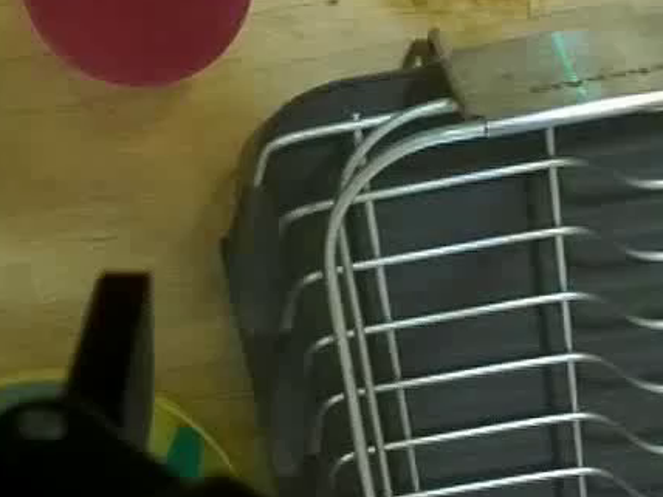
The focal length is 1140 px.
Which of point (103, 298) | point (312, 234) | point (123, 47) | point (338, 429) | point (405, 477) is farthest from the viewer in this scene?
point (405, 477)

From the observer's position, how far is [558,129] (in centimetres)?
45.1

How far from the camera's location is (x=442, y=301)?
1.584ft

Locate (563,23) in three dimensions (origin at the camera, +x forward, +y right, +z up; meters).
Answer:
(0.471, 0.094, 0.092)

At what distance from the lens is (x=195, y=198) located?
1.638ft

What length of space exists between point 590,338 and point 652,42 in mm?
151

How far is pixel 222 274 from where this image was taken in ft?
1.706

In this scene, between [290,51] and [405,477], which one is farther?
[405,477]

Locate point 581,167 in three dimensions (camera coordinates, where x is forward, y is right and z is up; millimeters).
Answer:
(460, 98, 32)

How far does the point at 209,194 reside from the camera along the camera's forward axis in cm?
49.9

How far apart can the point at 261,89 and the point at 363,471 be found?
0.534 feet

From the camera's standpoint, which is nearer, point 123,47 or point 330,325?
point 123,47

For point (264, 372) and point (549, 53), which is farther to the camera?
point (264, 372)

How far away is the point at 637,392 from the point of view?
508 millimetres

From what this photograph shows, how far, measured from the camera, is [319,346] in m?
0.473

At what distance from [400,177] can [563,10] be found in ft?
0.321

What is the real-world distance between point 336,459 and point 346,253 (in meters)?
0.105

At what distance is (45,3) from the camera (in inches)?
14.93

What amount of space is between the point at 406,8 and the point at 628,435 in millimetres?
210

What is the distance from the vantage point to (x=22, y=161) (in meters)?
0.485

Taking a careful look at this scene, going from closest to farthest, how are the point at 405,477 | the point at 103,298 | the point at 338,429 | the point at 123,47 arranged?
the point at 103,298
the point at 123,47
the point at 338,429
the point at 405,477

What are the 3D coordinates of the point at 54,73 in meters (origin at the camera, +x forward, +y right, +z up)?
(0.467, -0.116, 0.074)

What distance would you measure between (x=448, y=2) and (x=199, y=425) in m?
0.237
